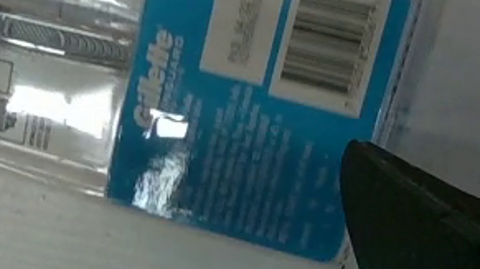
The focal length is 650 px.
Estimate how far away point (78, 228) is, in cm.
21.8
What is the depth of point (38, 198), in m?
0.220
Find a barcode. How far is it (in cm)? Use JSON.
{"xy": [334, 33], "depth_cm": 16.9}
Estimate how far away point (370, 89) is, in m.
0.169
